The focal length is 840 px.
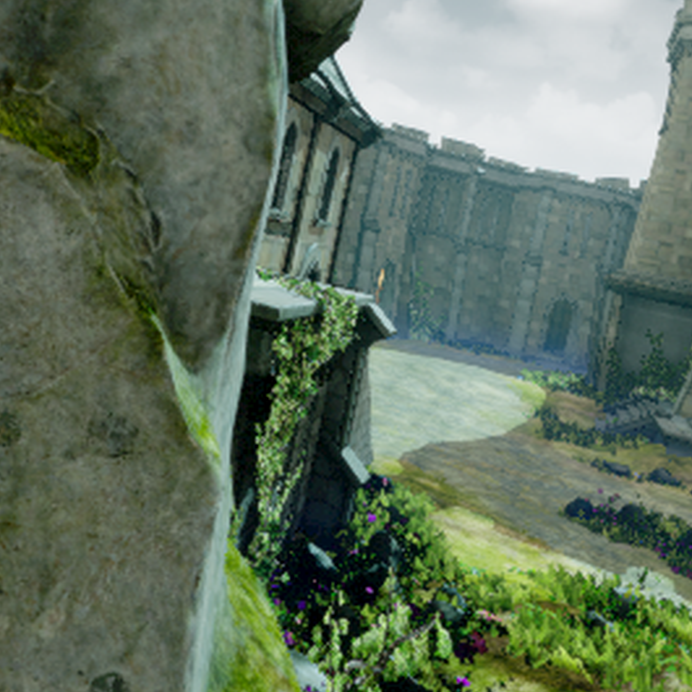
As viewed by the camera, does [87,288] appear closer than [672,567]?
Yes

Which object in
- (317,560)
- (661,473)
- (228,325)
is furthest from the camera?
(661,473)

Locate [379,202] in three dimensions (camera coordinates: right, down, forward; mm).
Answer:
(1537, -7338, 42438)

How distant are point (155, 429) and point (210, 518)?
0.39 meters

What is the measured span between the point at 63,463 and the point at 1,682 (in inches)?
27.4

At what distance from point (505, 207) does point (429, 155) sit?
756 cm

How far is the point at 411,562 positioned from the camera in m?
13.4

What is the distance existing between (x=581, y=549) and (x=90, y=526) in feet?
50.6

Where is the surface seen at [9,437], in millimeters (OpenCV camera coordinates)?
(-1190, 321, 2902)

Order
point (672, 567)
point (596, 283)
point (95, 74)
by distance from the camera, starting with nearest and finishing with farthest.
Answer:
point (95, 74) < point (672, 567) < point (596, 283)

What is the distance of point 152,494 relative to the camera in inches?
123

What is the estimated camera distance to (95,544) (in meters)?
3.02

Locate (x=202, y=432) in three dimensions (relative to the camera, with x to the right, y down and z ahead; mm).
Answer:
(-571, 316, 3312)

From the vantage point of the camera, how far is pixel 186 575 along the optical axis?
3191mm

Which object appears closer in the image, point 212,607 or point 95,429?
point 95,429

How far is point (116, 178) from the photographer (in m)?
3.18

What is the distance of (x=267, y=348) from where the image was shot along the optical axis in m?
9.71

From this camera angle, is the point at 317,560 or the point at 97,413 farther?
the point at 317,560

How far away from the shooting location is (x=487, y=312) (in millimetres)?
50813

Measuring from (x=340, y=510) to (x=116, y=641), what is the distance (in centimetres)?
1161

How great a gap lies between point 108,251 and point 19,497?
914mm

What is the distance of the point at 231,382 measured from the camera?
13.7 ft

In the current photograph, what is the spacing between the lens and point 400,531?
562 inches
